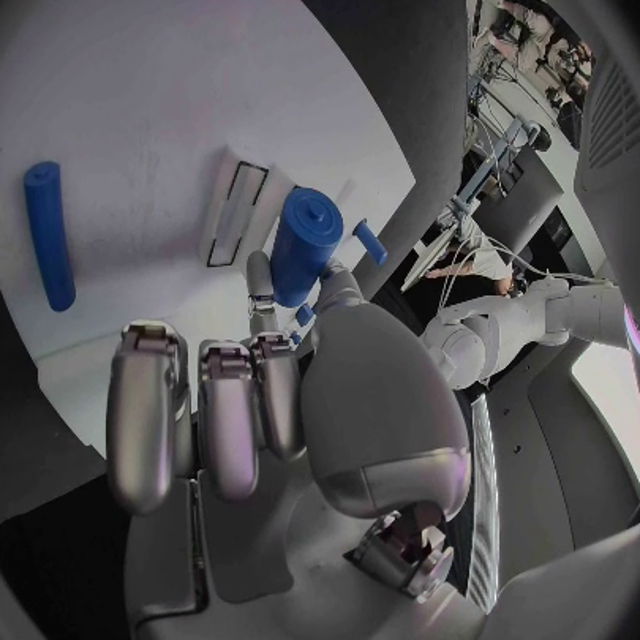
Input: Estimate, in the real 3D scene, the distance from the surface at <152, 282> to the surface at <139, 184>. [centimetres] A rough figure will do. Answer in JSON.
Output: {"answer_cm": 5}
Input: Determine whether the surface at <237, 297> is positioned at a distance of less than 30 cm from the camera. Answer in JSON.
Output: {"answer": true}
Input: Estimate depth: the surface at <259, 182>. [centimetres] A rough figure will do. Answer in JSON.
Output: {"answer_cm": 10}
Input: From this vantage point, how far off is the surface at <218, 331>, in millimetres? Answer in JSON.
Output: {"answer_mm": 192}
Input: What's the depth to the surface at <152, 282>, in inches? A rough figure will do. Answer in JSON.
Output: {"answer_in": 4}
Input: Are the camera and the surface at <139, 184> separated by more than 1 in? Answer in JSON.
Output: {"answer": true}
